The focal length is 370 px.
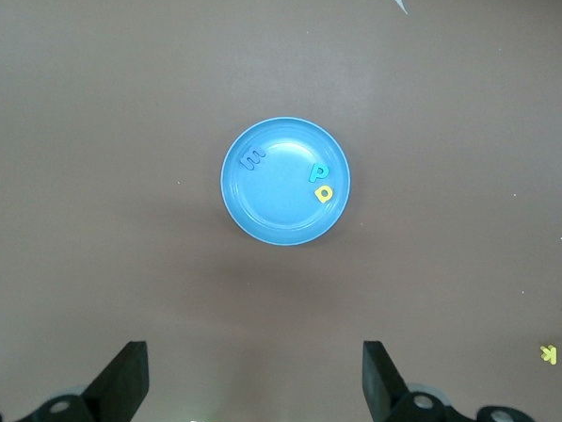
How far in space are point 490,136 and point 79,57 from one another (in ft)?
2.12

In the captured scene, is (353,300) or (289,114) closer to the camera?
(289,114)

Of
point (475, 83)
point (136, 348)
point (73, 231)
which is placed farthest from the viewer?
point (73, 231)

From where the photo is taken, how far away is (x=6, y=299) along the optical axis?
0.63m

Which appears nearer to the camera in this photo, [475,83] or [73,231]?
[475,83]

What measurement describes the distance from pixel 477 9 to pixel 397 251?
0.38 metres

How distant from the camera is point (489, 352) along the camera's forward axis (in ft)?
2.08

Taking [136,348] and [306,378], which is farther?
[306,378]

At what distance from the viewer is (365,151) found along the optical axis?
572mm

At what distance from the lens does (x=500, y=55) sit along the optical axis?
0.54 metres

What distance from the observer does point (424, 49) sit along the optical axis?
54.2 centimetres

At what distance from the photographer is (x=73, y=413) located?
0.10m

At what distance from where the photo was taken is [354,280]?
613mm

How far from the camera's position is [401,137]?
1.861ft

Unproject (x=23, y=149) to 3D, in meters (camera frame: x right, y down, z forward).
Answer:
(-0.415, -0.099, 0.581)

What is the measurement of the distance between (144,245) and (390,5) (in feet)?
1.75

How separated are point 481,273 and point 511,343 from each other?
0.14 metres

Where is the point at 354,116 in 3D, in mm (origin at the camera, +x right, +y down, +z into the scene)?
(113, -146, 563)

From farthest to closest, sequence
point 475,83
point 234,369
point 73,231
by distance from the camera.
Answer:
point 234,369
point 73,231
point 475,83

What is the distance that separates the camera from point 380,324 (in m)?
0.63

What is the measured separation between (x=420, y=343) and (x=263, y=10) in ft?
1.97

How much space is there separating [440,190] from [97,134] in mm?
553

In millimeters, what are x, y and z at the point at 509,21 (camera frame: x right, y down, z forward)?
(336, -279, 533)
